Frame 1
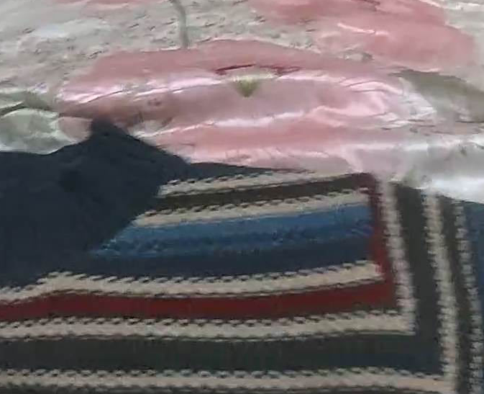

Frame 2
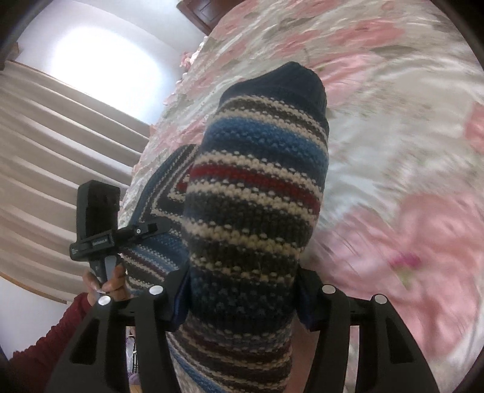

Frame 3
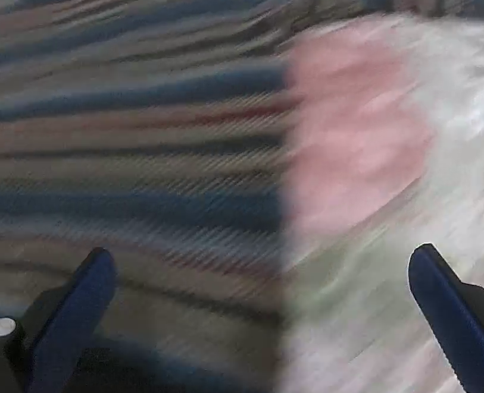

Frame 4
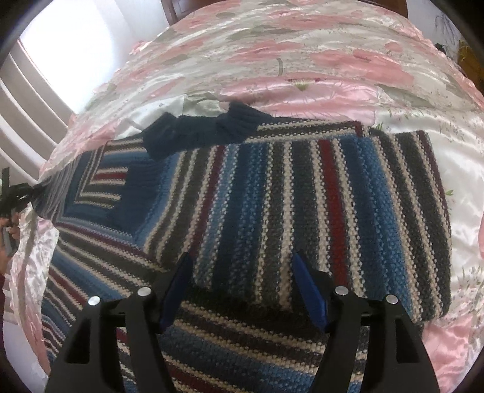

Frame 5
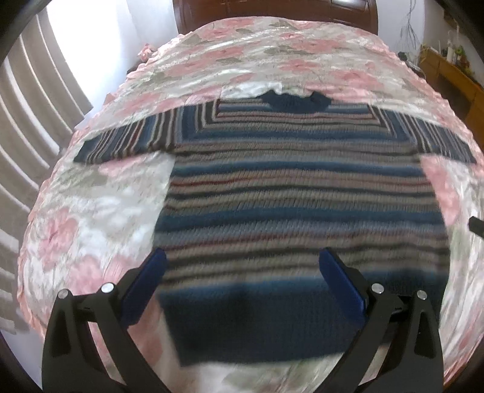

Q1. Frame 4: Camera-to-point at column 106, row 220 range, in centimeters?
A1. 20.5 cm

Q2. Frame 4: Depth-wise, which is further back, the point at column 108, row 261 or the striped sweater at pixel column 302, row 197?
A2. the point at column 108, row 261

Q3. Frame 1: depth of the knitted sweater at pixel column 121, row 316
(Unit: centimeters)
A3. 18.5 cm

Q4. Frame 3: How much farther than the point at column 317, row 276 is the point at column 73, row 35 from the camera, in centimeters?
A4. 13.0 cm

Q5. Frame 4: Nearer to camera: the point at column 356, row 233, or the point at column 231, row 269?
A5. the point at column 356, row 233

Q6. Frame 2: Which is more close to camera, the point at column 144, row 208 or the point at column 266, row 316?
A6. the point at column 266, row 316

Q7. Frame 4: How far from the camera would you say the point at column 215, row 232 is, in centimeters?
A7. 15.6 cm

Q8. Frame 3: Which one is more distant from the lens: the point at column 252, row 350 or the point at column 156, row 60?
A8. the point at column 156, row 60

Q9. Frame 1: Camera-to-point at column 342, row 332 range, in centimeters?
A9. 18.5 cm

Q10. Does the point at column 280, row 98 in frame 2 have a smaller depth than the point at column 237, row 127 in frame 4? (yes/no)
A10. yes

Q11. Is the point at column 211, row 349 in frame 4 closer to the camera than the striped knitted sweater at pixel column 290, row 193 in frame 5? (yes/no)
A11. yes

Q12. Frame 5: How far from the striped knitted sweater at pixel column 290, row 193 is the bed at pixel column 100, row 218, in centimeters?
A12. 34.4 cm

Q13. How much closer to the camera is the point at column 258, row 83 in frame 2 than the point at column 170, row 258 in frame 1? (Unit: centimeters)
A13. 10.1 cm

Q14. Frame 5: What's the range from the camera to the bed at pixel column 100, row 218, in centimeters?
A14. 27.6 cm

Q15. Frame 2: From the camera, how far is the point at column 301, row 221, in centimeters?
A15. 8.9 cm

